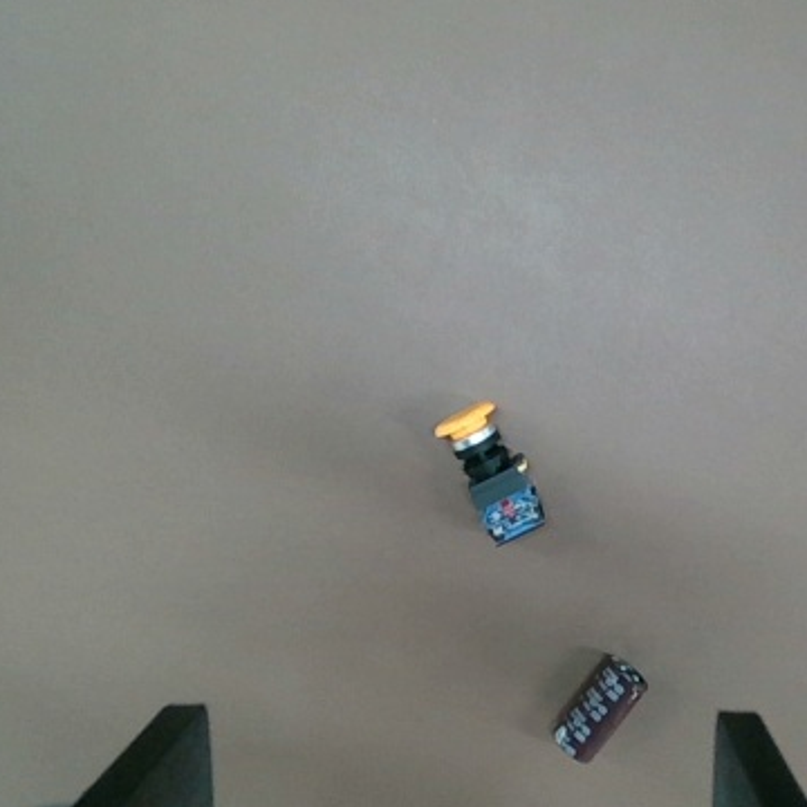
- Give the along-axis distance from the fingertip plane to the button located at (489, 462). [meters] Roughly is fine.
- 0.35 m forward.
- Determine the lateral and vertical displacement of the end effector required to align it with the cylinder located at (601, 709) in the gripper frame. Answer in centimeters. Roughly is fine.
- Move the gripper 6 cm to the right and 16 cm down.
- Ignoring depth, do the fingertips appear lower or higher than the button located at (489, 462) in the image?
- The fingertips are lower in the image.
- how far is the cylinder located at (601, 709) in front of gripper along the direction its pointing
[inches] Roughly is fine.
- Still 14 in.
